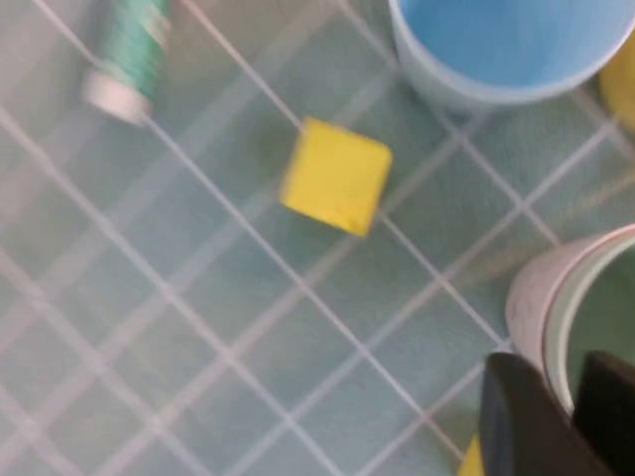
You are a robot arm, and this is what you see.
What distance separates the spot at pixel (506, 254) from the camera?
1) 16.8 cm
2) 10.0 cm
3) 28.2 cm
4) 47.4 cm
3
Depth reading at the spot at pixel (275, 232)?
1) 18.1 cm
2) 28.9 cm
2
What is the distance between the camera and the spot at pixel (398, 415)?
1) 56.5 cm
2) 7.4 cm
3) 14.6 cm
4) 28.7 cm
4
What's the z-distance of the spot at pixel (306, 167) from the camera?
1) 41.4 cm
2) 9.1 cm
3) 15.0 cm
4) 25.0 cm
4
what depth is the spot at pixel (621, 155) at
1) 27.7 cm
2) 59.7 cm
1
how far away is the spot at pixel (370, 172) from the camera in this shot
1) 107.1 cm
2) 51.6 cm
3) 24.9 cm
3
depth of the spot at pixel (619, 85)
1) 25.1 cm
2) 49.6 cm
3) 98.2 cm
1
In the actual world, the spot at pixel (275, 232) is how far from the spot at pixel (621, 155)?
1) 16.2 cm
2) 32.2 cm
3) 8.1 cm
1
